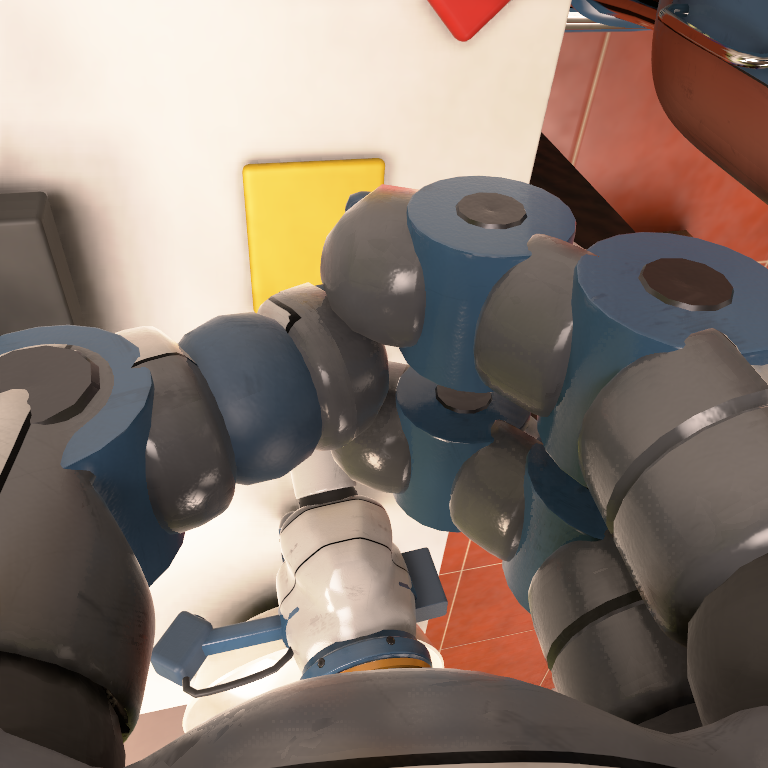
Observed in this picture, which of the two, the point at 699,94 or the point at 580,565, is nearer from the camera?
the point at 580,565

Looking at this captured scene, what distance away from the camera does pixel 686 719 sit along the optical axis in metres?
0.07

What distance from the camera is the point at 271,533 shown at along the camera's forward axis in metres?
0.46

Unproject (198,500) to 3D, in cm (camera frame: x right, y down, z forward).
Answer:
(-2.3, 1.4, 8.3)

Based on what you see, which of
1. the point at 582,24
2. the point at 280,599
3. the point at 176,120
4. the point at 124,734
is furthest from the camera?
the point at 582,24

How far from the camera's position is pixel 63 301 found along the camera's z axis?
0.27m

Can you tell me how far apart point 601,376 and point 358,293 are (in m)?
0.03

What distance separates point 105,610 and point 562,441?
0.05 meters

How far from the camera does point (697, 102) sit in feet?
1.46

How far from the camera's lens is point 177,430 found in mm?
79

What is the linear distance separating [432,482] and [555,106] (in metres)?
1.16

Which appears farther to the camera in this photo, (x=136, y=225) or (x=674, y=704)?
(x=136, y=225)

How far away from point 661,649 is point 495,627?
8.573ft

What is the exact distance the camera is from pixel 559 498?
0.09 m

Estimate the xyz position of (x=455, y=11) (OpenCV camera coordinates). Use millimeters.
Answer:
(26, -136, 248)

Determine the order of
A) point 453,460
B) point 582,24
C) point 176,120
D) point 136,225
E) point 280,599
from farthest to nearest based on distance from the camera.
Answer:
point 582,24
point 280,599
point 136,225
point 176,120
point 453,460

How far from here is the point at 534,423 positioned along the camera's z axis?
0.11m

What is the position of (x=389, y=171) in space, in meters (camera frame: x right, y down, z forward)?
(0.002, -0.092, 0.296)

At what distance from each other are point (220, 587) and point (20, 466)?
45.2 centimetres

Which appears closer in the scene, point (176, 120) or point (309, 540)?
point (176, 120)

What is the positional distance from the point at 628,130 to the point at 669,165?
13.1cm

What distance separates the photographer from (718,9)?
40.7cm

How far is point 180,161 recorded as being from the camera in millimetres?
271
